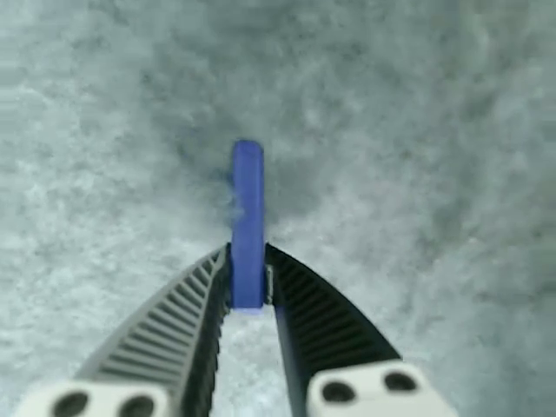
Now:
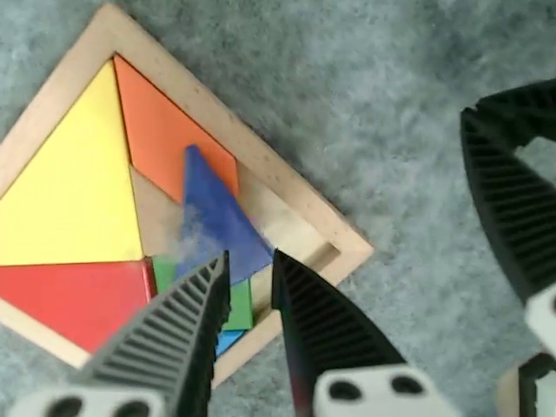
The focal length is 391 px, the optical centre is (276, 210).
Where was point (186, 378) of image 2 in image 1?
on the gripper
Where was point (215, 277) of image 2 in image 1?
on the gripper
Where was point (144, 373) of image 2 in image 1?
on the gripper
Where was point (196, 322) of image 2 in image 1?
on the gripper
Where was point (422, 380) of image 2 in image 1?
on the gripper
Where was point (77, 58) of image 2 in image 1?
out of view
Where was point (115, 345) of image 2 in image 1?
on the gripper
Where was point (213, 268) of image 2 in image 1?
on the gripper
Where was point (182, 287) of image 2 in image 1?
on the gripper
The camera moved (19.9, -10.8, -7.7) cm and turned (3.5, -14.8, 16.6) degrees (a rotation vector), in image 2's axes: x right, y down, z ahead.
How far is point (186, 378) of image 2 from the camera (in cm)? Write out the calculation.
In image 1: it moves with the camera, so can't triangulate
Depth by eye: about 7.8 cm
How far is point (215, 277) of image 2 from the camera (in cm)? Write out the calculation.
In image 1: it moves with the camera, so can't triangulate
Depth by eye: about 10.9 cm
